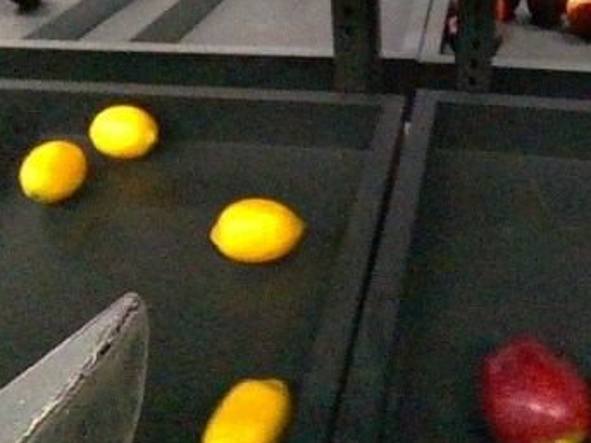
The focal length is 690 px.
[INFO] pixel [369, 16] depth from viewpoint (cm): 80.7
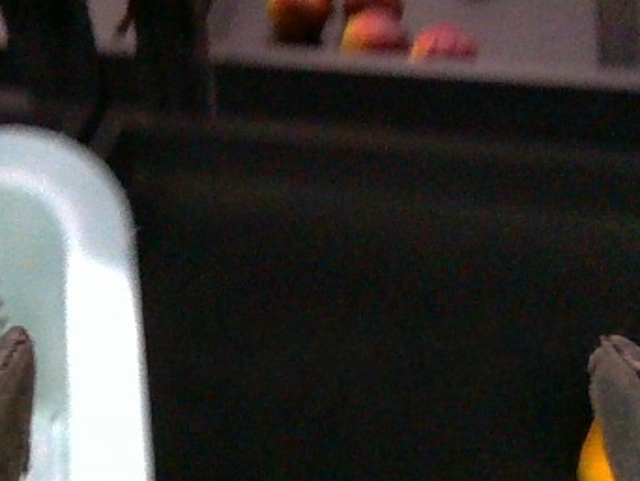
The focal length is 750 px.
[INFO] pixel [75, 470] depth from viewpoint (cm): 16.5
